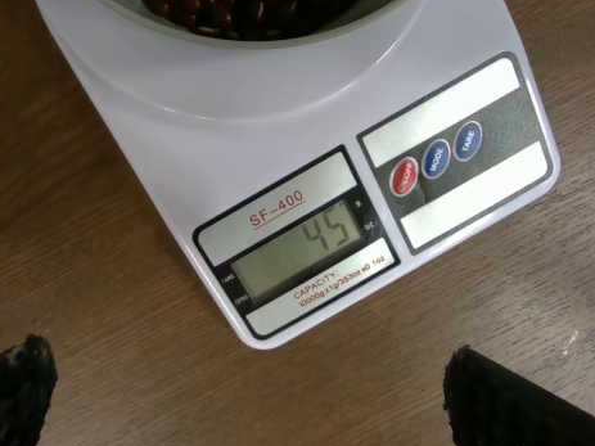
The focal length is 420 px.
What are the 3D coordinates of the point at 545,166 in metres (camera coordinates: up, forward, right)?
(0.023, 0.181, 0.102)

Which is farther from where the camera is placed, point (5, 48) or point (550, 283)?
point (550, 283)

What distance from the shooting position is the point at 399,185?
0.171 m

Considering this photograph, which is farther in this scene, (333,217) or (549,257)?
(549,257)

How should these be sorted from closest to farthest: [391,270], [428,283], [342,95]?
1. [342,95]
2. [391,270]
3. [428,283]

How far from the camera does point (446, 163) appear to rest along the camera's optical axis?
0.565ft

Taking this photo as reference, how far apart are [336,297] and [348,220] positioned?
0.108 feet

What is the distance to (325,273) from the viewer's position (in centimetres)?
17.3

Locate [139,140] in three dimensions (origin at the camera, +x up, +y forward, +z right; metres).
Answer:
(0.030, 0.148, -0.058)

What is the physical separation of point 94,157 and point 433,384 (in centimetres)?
18.7

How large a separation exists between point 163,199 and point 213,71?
0.050 metres

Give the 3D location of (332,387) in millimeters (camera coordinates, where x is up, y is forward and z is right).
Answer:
(-77, 198, 16)

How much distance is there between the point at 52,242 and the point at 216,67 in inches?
4.15

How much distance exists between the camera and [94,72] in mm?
134

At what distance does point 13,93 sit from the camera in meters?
0.162

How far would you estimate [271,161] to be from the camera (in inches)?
6.21

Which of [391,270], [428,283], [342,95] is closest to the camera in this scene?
[342,95]

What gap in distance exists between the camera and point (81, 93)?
6.53 inches

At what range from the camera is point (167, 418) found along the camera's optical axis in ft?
0.619

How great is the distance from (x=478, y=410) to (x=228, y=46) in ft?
0.394

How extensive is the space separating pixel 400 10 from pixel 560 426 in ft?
0.436

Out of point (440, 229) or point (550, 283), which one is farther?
point (550, 283)

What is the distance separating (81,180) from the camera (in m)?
0.170
